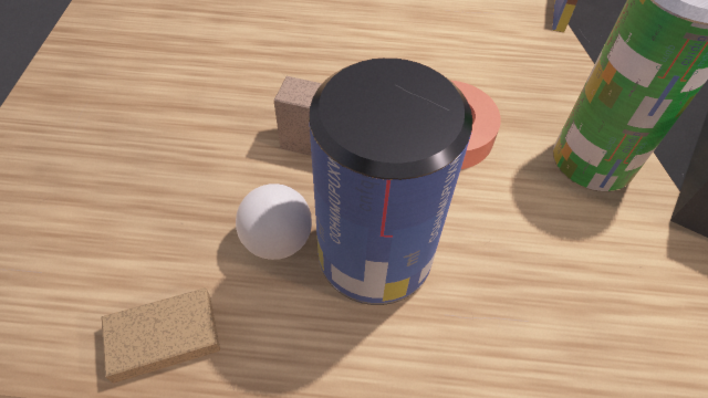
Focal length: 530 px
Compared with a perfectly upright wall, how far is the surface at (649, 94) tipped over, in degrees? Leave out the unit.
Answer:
0
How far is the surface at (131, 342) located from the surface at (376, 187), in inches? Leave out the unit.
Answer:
6.1
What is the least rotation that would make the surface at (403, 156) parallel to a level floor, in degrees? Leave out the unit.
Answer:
0
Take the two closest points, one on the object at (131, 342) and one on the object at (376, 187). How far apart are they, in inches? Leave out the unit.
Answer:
2.5
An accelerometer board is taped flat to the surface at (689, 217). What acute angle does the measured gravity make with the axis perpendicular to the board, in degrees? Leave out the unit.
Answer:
90
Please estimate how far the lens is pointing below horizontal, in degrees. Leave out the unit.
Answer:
55
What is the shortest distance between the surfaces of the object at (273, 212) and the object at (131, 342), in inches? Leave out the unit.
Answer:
1.2
